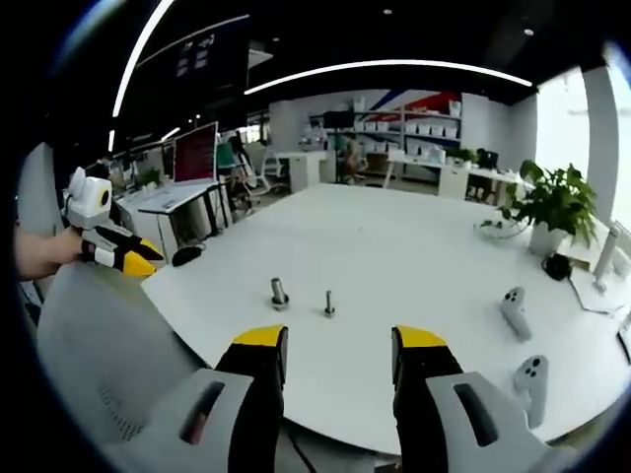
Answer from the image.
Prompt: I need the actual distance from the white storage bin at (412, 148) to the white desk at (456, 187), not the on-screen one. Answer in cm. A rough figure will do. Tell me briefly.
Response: About 281 centimeters apart.

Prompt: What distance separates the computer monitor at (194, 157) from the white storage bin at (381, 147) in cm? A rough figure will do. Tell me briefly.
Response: Somewhere around 538 centimeters.

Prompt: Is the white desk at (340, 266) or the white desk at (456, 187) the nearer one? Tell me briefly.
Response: The white desk at (340, 266) is closest.

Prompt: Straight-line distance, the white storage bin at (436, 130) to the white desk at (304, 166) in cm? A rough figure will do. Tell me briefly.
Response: Somewhere around 351 centimeters.

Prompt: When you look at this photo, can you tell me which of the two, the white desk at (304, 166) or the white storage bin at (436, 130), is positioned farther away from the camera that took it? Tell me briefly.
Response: The white storage bin sits farther back.

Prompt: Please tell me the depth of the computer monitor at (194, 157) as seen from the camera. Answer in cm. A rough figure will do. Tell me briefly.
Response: 72 centimeters.

